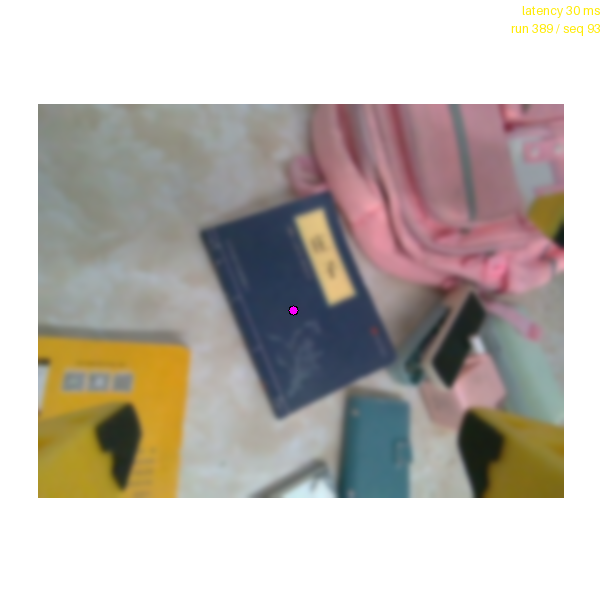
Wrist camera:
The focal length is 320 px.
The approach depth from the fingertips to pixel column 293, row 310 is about 20 centimetres.
